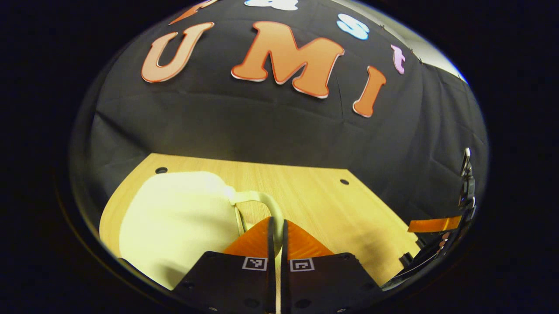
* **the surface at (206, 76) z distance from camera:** 37.2 cm
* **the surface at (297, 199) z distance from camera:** 50.3 cm
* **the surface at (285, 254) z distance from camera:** 7.5 cm
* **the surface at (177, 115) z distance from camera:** 43.4 cm
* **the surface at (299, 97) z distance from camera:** 49.1 cm
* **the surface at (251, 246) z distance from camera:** 8.4 cm
